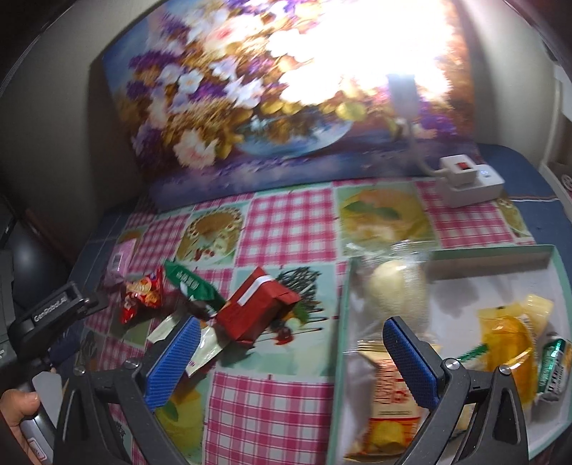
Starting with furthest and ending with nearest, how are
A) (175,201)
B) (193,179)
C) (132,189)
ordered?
(132,189) > (175,201) > (193,179)

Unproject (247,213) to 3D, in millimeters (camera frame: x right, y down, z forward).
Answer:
(-63, -57, 318)

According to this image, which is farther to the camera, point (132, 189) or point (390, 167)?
point (132, 189)

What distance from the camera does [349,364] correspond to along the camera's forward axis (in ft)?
0.55

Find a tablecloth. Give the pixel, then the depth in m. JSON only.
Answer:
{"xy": [290, 225], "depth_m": 0.281}

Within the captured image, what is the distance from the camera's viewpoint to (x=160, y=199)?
384 mm

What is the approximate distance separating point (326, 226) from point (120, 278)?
1.148 feet

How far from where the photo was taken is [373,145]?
26.2 cm

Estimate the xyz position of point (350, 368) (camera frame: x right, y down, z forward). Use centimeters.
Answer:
(5.2, 10.0, 16.5)

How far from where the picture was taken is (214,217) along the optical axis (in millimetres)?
337

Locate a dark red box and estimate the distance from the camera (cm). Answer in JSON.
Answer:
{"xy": [257, 309], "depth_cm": 19.8}

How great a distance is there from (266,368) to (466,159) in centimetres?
34.3

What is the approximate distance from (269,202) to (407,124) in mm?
216

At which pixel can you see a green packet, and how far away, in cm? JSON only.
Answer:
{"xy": [191, 283], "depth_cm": 21.8}

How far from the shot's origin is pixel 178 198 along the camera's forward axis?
375 mm

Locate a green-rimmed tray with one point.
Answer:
[490, 252]

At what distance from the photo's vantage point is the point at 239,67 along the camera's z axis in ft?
0.70

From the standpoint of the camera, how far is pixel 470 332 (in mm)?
144

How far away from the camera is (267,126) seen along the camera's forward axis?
0.27 meters

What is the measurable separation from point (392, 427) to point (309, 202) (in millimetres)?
273

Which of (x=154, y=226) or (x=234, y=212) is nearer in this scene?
(x=234, y=212)

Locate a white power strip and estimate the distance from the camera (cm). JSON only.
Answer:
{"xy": [468, 181], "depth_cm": 19.9}
